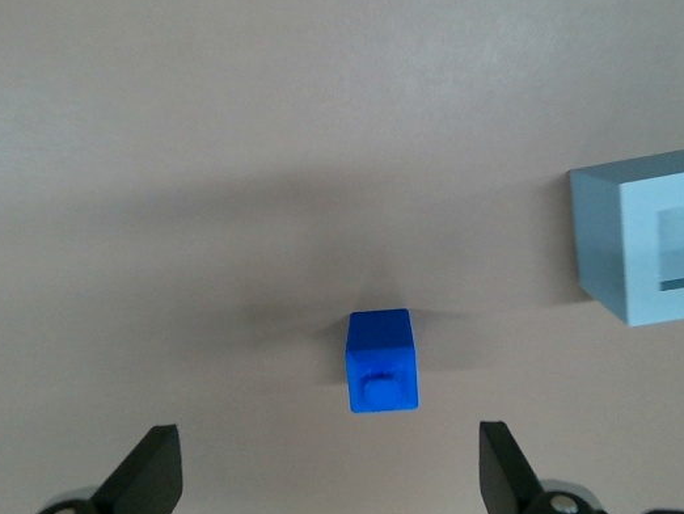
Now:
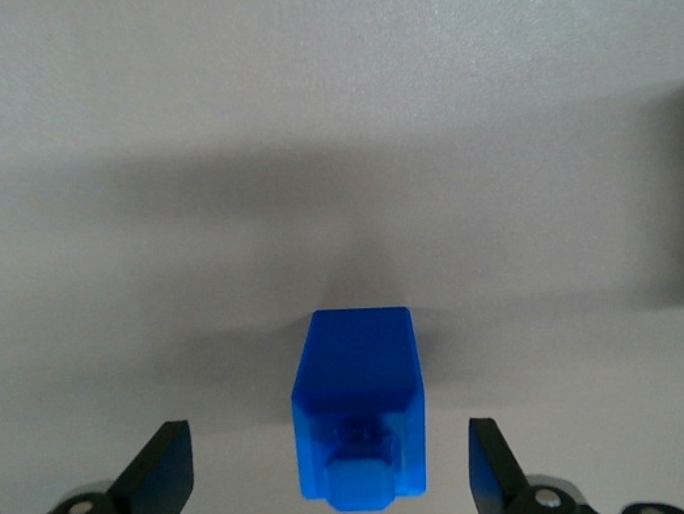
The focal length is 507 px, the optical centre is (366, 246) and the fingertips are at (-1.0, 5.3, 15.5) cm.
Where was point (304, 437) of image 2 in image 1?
[353, 374]
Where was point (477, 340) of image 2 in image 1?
[450, 328]
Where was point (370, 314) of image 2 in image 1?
[384, 312]
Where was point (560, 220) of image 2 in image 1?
[494, 253]
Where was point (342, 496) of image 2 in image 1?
[373, 400]
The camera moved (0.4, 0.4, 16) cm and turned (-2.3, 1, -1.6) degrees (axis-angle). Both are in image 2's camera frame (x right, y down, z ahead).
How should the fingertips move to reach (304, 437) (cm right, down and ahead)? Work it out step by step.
In image 1: (353, 374)
Lens distortion: small
Without the rotation = (353, 374) rotated by (2.3, -1, 1.6) degrees = (341, 352)
Shift in y = 352 - 437 = -85 px
Pixels from centre = 352 - 246 = 106 px
Depth = (focal length · move down - pixels from centre · move ahead) / shift = (507 · 0.4 - 106 · 16) / (-85) = (202.8 - 1696) / (-85) = -1493.2 / (-85) = 17.6 cm
Right of the camera = (x - centre x) · depth / focal length = (304 - 366) · 17.6 / 507 = -2.2 cm
Down from the camera = (y - centre y) · depth / focal length = (437 - 246) · 17.6 / 507 = 6.6 cm
Offset = (right, down, depth) - fingertips = (-2.2, 6.6, 17.6) - (-1.0, 5.3, 15.5) = (-1.2, 1.3, 2.1) cm
Is that point where the fingertips would close? no
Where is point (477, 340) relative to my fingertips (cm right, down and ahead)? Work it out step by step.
In image 1: (450, 328)
Lens distortion: small
Without the rotation = (450, 328) rotated by (2.3, -1, 1.6) degrees = (438, 309)
Shift in x = 438 - 477 = -39 px
Pixels from centre = 438 - 366 = 72 px
Depth = (focal length · move right - pixels from centre · move ahead) / shift = (507 · 0.4 - 72 · 16) / (-39) = (202.8 - 1152) / (-39) = -949.2 / (-39) = 24.3 cm
Right of the camera = (x - centre x) · depth / focal length = (477 - 366) · 24.3 / 507 = 5.3 cm
Down from the camera = (y - centre y) · depth / focal length = (340 - 246) · 24.3 / 507 = 4.5 cm
Offset = (right, down, depth) - fingertips = (5.3, 4.5, 24.3) - (-1.0, 5.3, 15.5) = (6.3, -0.8, 8.8) cm
Is that point where the fingertips would close? no
